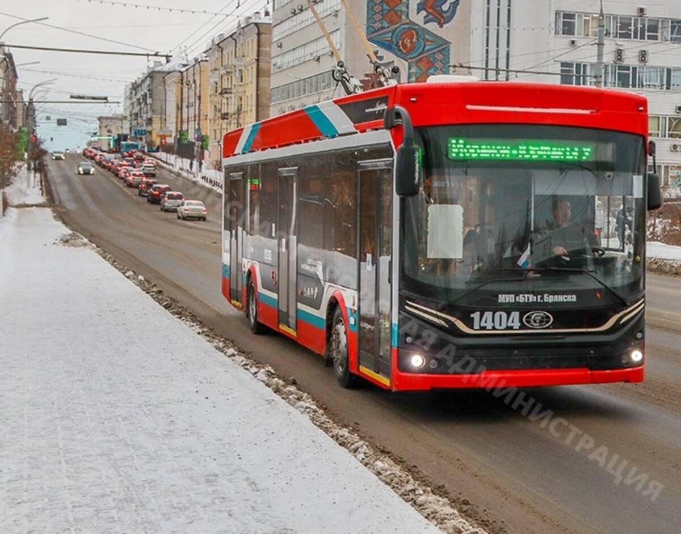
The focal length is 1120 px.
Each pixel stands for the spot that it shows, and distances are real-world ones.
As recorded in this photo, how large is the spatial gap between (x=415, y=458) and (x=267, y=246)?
6.81 meters

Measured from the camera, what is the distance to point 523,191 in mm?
9602

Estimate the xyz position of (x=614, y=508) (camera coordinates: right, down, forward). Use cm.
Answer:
(173, 153, 707)

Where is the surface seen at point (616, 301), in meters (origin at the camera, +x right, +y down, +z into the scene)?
(2.42, 0.31, 9.80)

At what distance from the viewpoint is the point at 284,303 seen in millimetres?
14008

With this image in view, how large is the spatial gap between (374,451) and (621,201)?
3271mm

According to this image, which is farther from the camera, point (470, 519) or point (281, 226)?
point (281, 226)

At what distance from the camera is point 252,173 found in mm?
15594

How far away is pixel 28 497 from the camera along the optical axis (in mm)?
6766

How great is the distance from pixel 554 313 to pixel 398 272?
1.39 meters

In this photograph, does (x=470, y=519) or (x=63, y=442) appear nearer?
(x=470, y=519)

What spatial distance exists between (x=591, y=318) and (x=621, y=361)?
0.51 m

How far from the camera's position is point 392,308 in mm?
9711

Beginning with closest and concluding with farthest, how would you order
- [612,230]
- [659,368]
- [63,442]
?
[63,442] < [612,230] < [659,368]

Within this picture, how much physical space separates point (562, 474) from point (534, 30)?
7410 centimetres

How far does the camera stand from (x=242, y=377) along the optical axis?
11.2 m

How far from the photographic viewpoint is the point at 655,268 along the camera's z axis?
96.7ft

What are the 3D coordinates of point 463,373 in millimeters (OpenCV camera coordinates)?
(1053, 916, 9578)

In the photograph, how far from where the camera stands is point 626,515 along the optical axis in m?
6.94

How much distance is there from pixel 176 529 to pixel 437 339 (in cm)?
390

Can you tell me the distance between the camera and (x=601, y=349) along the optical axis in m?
9.80

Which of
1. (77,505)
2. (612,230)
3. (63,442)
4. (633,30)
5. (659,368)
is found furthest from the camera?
(633,30)

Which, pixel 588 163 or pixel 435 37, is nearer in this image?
pixel 588 163
